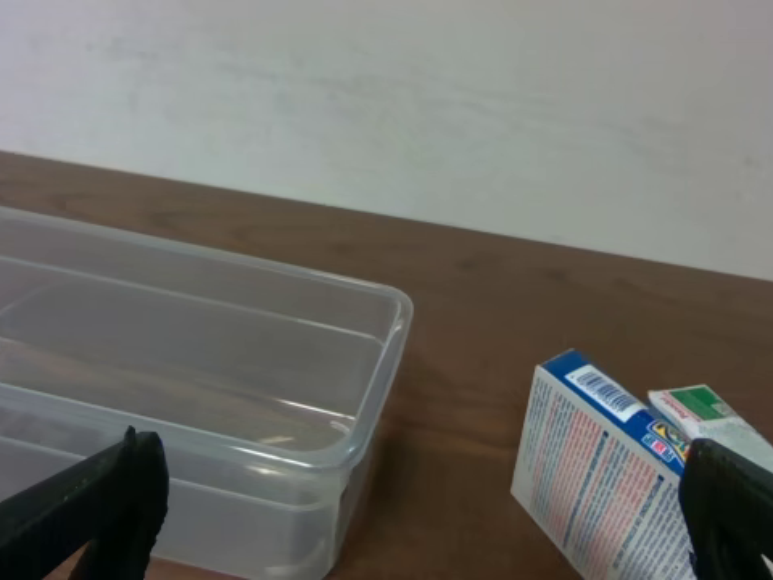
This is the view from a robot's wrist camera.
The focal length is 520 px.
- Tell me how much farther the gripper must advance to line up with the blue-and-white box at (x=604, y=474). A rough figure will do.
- 4 inches
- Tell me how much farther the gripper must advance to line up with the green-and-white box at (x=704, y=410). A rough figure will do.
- 8 inches
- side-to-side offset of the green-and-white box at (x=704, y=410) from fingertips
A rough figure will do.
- right: 7 inches
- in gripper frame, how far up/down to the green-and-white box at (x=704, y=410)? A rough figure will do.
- down: 5 inches
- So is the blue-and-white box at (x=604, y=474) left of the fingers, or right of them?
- right
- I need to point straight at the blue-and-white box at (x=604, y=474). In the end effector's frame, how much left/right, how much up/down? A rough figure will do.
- right: 3 inches, down: 4 inches
